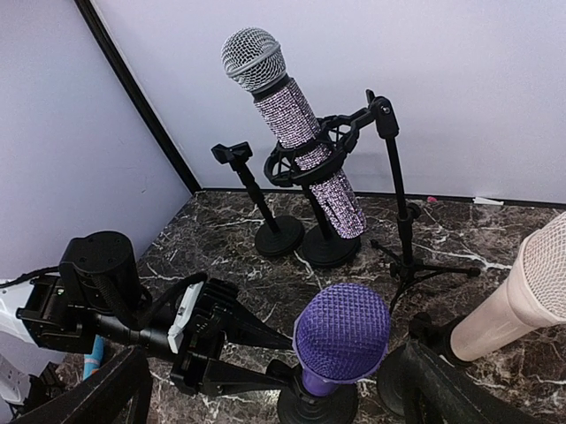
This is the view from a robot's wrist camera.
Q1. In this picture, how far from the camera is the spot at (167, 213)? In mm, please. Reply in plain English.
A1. Looks like 936 mm.

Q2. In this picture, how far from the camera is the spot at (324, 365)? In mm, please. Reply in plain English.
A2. Looks like 131 mm.

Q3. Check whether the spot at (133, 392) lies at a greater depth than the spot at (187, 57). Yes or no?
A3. No.

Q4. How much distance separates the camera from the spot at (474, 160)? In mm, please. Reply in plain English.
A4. About 473 mm.

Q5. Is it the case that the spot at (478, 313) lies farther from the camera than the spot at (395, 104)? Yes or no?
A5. No.

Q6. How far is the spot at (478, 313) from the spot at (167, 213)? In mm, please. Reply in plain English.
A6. Close to 913 mm.

